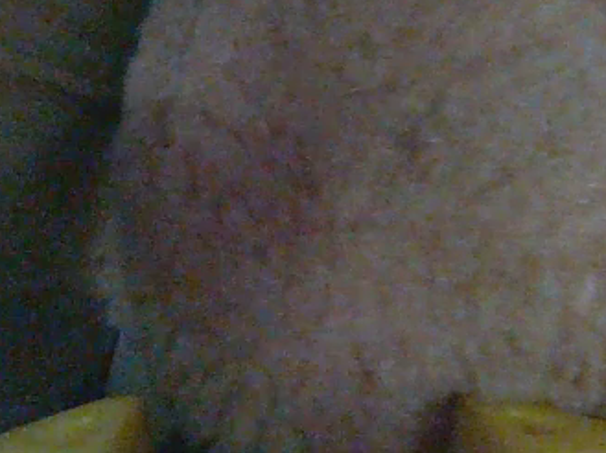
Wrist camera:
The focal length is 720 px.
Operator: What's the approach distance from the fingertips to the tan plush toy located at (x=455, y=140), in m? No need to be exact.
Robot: about 0.01 m
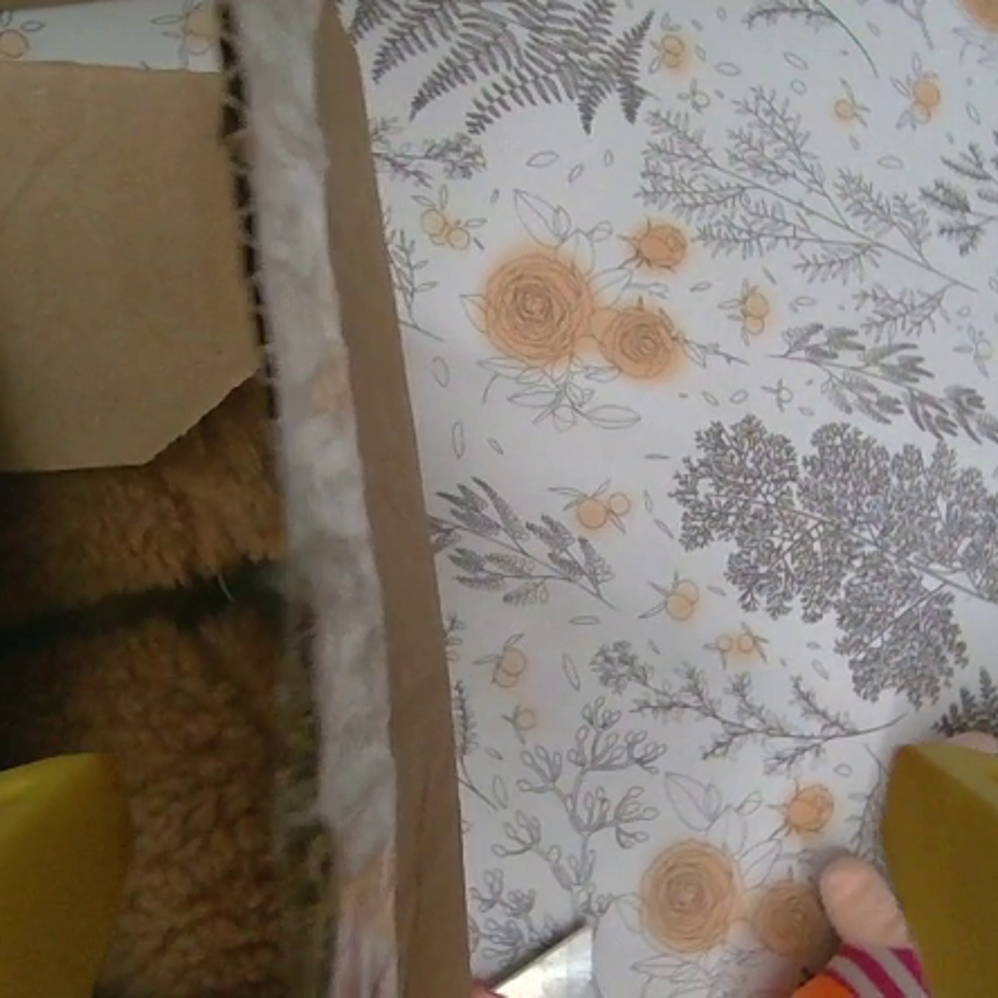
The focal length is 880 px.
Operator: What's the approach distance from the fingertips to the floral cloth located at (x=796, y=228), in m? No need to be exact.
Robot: about 0.29 m
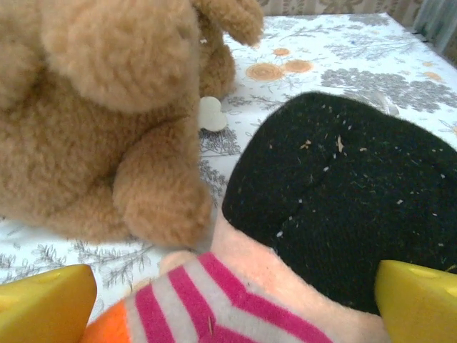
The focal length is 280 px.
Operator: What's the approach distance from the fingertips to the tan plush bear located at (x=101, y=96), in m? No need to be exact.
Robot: about 0.03 m
